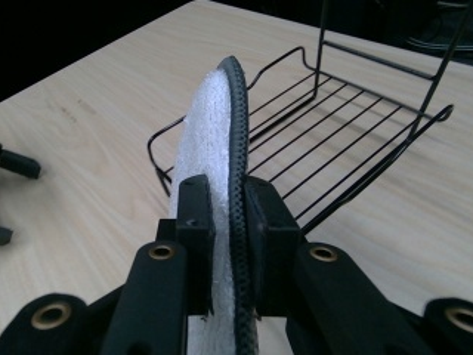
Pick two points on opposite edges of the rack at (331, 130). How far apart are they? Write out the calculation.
True size ≈ 12.3 cm
Edges: (319, 41), (411, 140)
Size in the image = sqrt((411 - 319)^2 + (140 - 41)^2) = 135 px
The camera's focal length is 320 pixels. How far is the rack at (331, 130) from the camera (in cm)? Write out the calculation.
Distance = focal length * true size / size in the image = 320 * 12.3 / 135 = 29.2 cm
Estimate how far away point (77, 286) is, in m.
0.257
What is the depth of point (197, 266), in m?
0.076
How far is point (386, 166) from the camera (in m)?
0.271
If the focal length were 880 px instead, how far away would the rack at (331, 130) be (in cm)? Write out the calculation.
Distance = focal length * true size / size in the image = 880 * 12.3 / 135 = 80.2 cm
